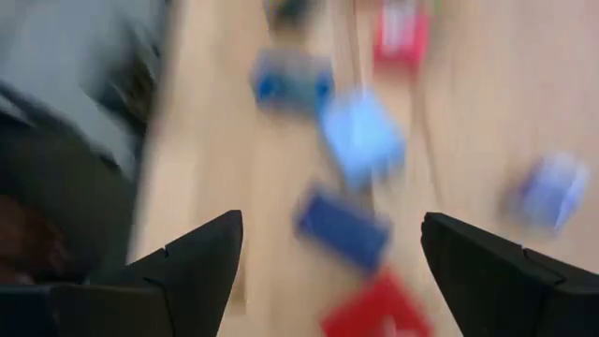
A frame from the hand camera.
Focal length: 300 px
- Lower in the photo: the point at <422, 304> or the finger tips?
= the point at <422, 304>
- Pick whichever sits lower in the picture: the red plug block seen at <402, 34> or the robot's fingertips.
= the robot's fingertips
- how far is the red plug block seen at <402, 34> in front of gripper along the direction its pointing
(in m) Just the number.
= 0.150
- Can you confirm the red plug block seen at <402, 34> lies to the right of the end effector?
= yes
